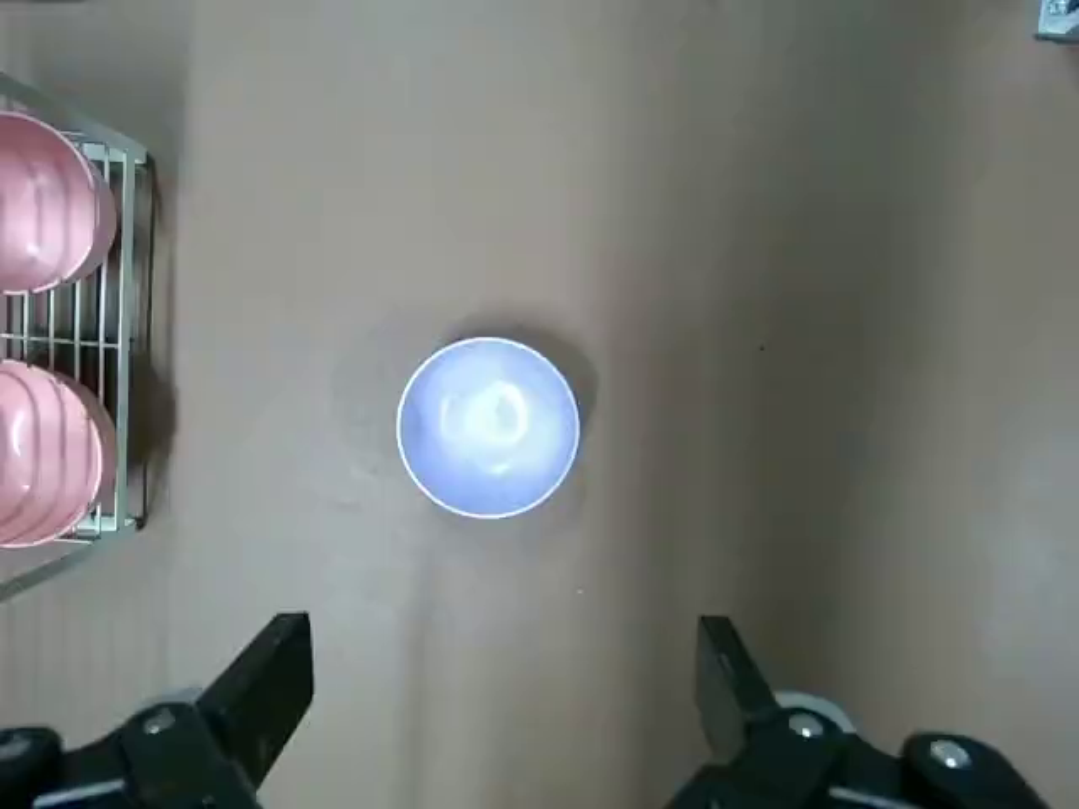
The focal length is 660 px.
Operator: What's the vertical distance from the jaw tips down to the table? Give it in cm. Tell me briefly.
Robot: The fingertips are 39.1 cm off the table.
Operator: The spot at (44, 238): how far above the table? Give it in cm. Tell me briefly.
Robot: Relative to the table, the height of the spot at (44, 238) is 2.9 cm.
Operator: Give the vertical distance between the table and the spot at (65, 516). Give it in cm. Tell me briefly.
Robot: Relative to the table, the height of the spot at (65, 516) is 5.4 cm.
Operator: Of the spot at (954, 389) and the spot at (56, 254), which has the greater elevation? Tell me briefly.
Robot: Of the spot at (954, 389) and the spot at (56, 254), the spot at (56, 254) is higher.
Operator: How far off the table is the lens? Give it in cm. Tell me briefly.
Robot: The camera is 54.2 cm above the table.
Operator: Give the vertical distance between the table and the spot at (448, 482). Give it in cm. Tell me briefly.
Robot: Relative to the table, the height of the spot at (448, 482) is 2.0 cm.
